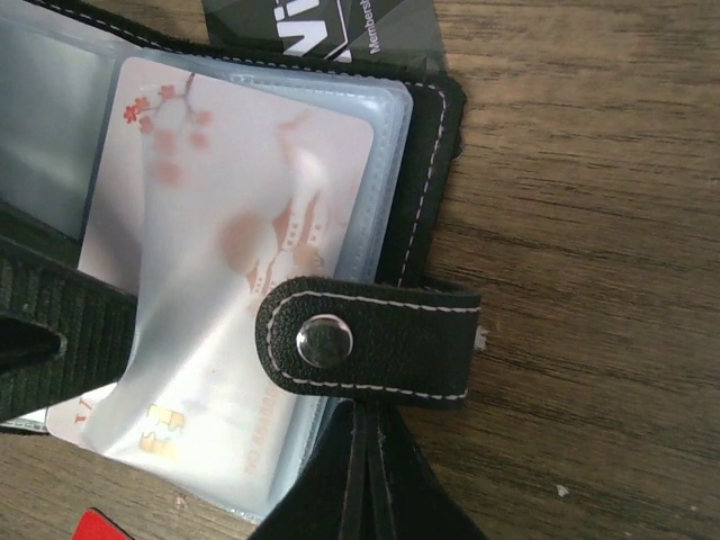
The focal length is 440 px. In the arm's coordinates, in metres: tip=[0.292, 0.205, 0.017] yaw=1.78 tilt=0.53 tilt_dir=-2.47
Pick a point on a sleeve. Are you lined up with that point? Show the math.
Sleeve: at (224, 203)
Going straight down, the gripper lands at: (369, 422)
Gap right in the picture ≈ -0.028 m
Gap up in the picture ≈ 0.049 m
Picture right, in the arm's axes = (cos(yaw), sin(yaw)) = (cos(1.78), sin(1.78)) = (-0.208, 0.978)
Picture up, in the arm's axes = (-sin(yaw), cos(yaw)) = (-0.978, -0.208)
Move = gap right × picture right + gap up × picture up = -0.028 × (-0.208, 0.978) + 0.049 × (-0.978, -0.208) = (-0.042, -0.038) m
Target = tip + move = (0.292, 0.205) + (-0.042, -0.038) = (0.250, 0.167) m
Distance to move = √((-0.042)² + (-0.038)²) = 0.057 m
Lined up (within 0.02 m)? 0.057 ≥ 0.02, so no
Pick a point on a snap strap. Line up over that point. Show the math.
Snap strap: at (370, 336)
Going straight down, the gripper lands at: (369, 422)
Gap right in the picture ≈ 0.006 m
Gap up in the picture ≈ 0.022 m
Picture right, in the arm's axes = (cos(yaw), sin(yaw)) = (cos(1.78), sin(1.78)) = (-0.208, 0.978)
Picture up, in the arm's axes = (-sin(yaw), cos(yaw)) = (-0.978, -0.208)
Move = gap right × picture right + gap up × picture up = 0.006 × (-0.208, 0.978) + 0.022 × (-0.978, -0.208) = (-0.023, 0.001) m
Target = tip + move = (0.292, 0.205) + (-0.023, 0.001) = (0.269, 0.206) m
Distance to move = √((-0.023)² + 0.001²) = 0.023 m
Lined up to begin with (within 0.02 m)? 0.023 ≥ 0.02, so no
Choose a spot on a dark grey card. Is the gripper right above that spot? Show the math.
Dark grey card: at (327, 27)
Going straight down, the gripper lands at: (369, 422)
Gap right in the picture ≈ -0.009 m
Gap up in the picture ≈ 0.091 m
Picture right, in the arm's axes = (cos(yaw), sin(yaw)) = (cos(1.78), sin(1.78)) = (-0.208, 0.978)
Picture up, in the arm's axes = (-sin(yaw), cos(yaw)) = (-0.978, -0.208)
Move = gap right × picture right + gap up × picture up = -0.009 × (-0.208, 0.978) + 0.091 × (-0.978, -0.208) = (-0.087, -0.028) m
Target = tip + move = (0.292, 0.205) + (-0.087, -0.028) = (0.205, 0.177) m
Distance to move = √((-0.087)² + (-0.028)²) = 0.091 m
Lined up (within 0.02 m)? 0.091 ≥ 0.02, so no
